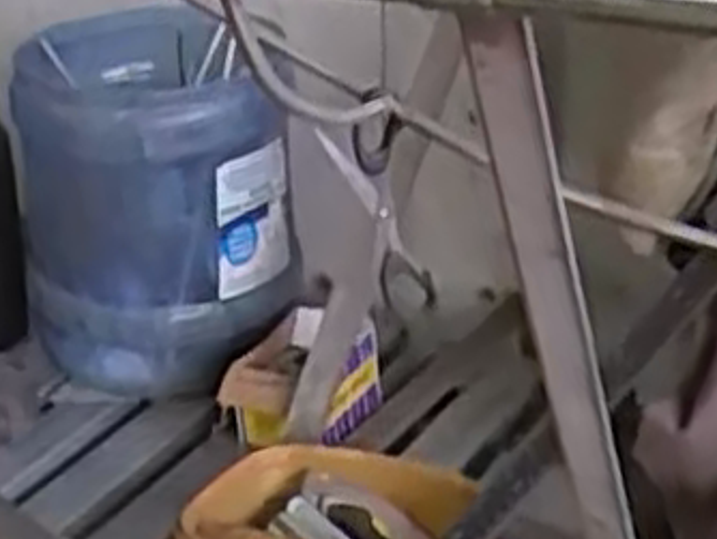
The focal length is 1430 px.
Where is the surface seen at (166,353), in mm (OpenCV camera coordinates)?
(-162, 71, 1199)

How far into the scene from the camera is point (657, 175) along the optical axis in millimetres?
947

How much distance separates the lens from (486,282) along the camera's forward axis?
4.452 feet

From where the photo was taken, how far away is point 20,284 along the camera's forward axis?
1.269 m

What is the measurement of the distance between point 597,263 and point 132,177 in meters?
0.381

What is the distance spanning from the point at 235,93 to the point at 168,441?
29.7 centimetres

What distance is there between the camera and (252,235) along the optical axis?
1.186 meters

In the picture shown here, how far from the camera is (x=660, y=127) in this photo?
3.041ft

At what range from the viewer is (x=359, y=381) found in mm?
1177

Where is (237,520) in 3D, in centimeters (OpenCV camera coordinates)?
(-8.4, 17.3, 99.4)

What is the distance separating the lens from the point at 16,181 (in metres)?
1.289

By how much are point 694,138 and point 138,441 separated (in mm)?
532

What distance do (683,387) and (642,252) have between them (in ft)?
0.319

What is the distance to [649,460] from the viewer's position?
3.311ft

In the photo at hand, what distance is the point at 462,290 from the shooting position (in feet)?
4.461

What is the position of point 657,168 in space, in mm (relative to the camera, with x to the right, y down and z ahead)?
(188, -65, 944)
